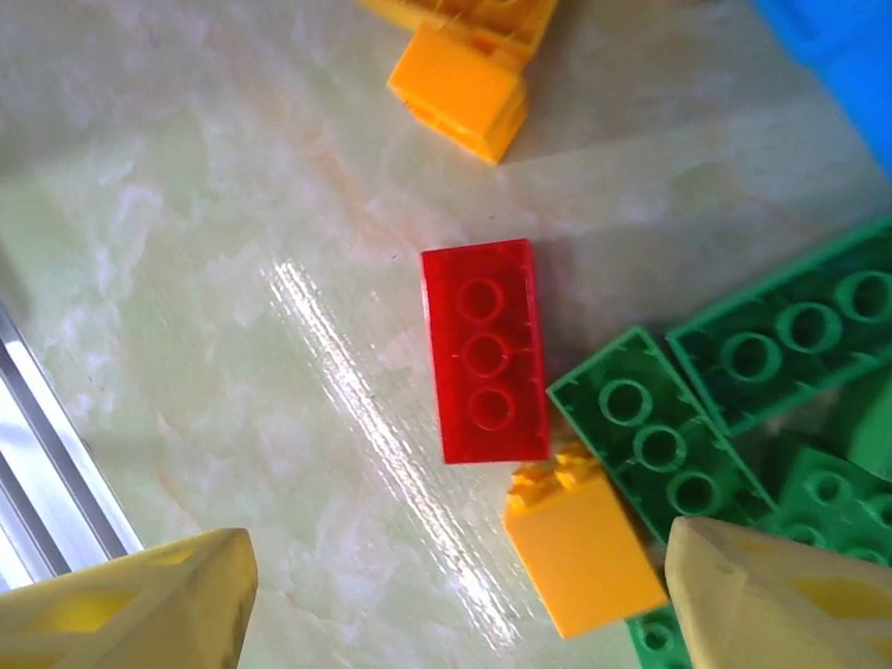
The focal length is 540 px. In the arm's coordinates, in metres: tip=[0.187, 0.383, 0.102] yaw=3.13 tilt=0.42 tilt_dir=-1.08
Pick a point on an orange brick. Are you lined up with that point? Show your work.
Orange brick: pixel (586, 559)
Going straight down, the gripper lands at: (507, 443)
Offset right in the image: about 0.021 m
Offset up in the image: about -0.028 m
Image right, in the arm's axes = (cos(yaw), sin(yaw)) = (cos(3.13), sin(3.13)) = (-1.000, 0.012)
Image up, in the arm's axes = (-sin(yaw), cos(yaw)) = (-0.012, -1.000)
Move = offset right * image right + offset up * image up = 0.021 * (-1.000, 0.012) + (-0.028) * (-0.012, -1.000) = (-0.021, 0.028) m
New position = tip + move = (0.187, 0.383) + (-0.021, 0.028) = (0.166, 0.411) m
Length of the move = sqrt((-0.021)^2 + 0.028^2) = 0.035 m
Lined up (within 0.02 m)? 0.035 >= 0.02, so no
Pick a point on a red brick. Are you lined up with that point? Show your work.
Red brick: pixel (482, 350)
Going straight down, the gripper lands at: (507, 443)
Offset right in the image: about -0.007 m
Offset up in the image: about 0.028 m
Image right, in the arm's axes = (cos(yaw), sin(yaw)) = (cos(3.13), sin(3.13)) = (-1.000, 0.012)
Image up, in the arm's axes = (-sin(yaw), cos(yaw)) = (-0.012, -1.000)
Move = offset right * image right + offset up * image up = -0.007 * (-1.000, 0.012) + 0.028 * (-0.012, -1.000) = (0.007, -0.028) m
New position = tip + move = (0.187, 0.383) + (0.007, -0.028) = (0.194, 0.355) m
Length of the move = sqrt(0.007^2 + (-0.028)^2) = 0.029 m
Lined up (within 0.02 m)? 0.029 >= 0.02, so no
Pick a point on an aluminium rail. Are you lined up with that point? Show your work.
Aluminium rail: pixel (42, 474)
Going straight down, the gripper lands at: (507, 443)
Offset right in the image: about -0.197 m
Offset up in the image: about -0.025 m
Image right, in the arm's axes = (cos(yaw), sin(yaw)) = (cos(3.13), sin(3.13)) = (-1.000, 0.012)
Image up, in the arm's axes = (-sin(yaw), cos(yaw)) = (-0.012, -1.000)
Move = offset right * image right + offset up * image up = -0.197 * (-1.000, 0.012) + (-0.025) * (-0.012, -1.000) = (0.197, 0.023) m
New position = tip + move = (0.187, 0.383) + (0.197, 0.023) = (0.384, 0.406) m
Length of the move = sqrt(0.197^2 + 0.023^2) = 0.198 m
Lined up (within 0.02 m)? 0.198 >= 0.02, so no
